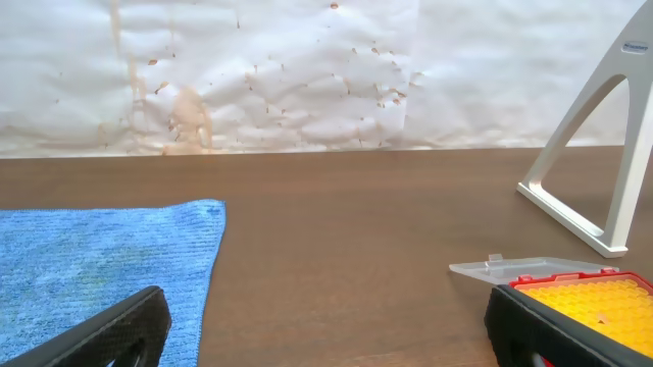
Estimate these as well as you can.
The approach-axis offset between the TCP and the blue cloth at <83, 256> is 7 inches.
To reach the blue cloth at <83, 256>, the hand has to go left.
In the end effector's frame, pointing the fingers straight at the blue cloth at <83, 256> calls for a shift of 10 inches left and 6 inches down.
